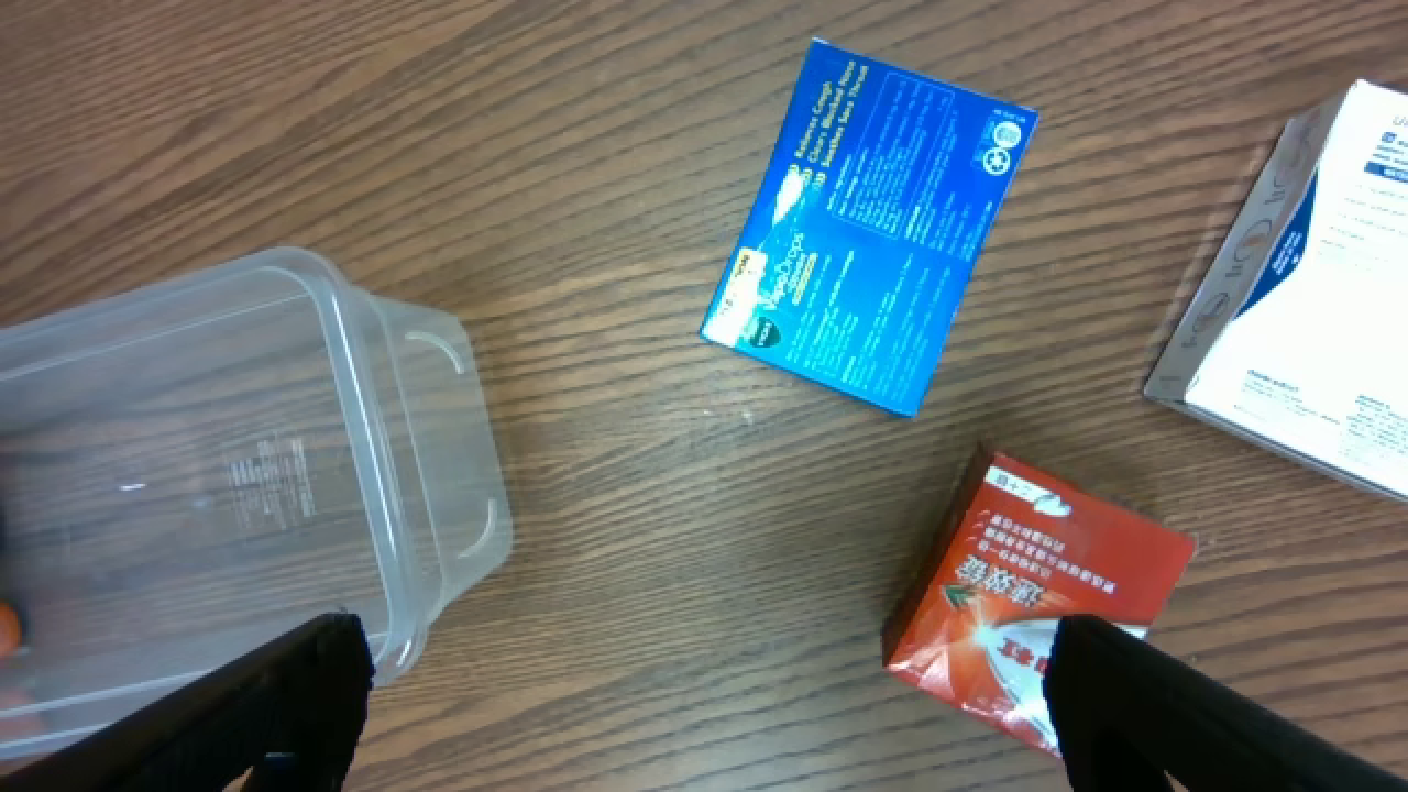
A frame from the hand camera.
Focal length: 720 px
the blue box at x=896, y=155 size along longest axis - 4.3 in
